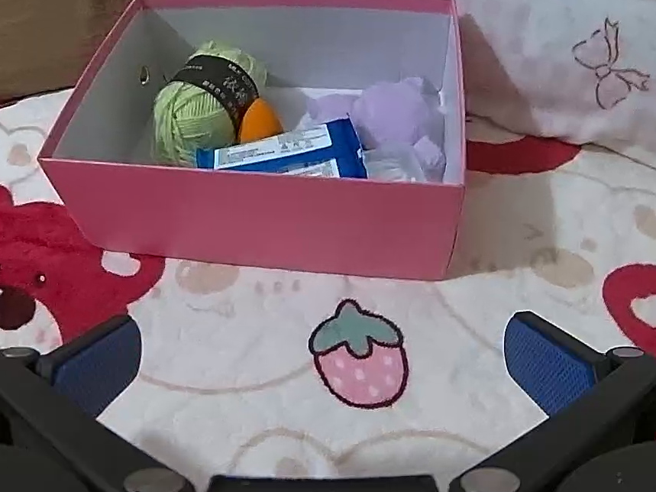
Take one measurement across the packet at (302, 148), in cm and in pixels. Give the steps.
Actual span ≈ 10.7 cm
Opposite edges: (220, 148), (363, 148)
Span in pixels = 363 - 220 = 143 px
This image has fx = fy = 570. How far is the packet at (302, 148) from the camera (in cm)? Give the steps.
Depth = focal length × actual span / span in pixels = 570 × 10.7 / 143 = 42.7 cm
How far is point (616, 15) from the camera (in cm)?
40.6
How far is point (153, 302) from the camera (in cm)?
39.9
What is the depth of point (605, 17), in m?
0.410
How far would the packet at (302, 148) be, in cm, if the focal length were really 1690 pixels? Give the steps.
Depth = focal length × actual span / span in pixels = 1690 × 10.7 / 143 = 126.5 cm
